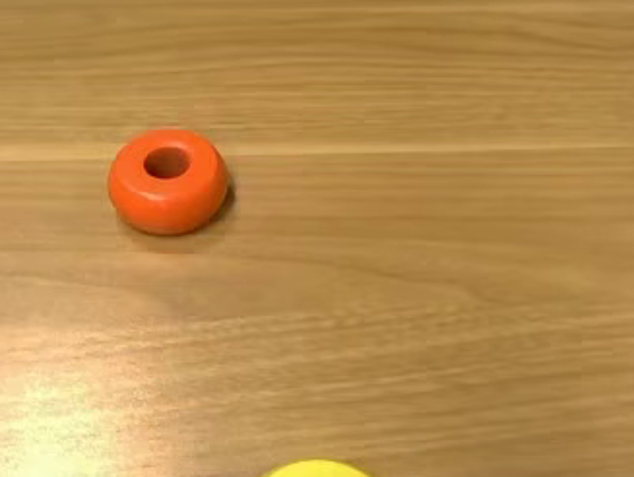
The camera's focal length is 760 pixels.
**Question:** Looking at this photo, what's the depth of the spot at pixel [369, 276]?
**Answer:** ~27.0 centimetres

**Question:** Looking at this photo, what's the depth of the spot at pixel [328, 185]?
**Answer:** ~29.8 centimetres

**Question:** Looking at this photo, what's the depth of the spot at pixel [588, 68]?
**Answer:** ~36.2 centimetres

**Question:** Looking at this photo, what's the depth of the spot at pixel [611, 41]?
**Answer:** ~37.9 centimetres

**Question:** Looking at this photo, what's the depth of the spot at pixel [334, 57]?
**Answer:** ~35.6 centimetres

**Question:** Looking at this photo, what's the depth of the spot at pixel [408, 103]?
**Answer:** ~33.5 centimetres

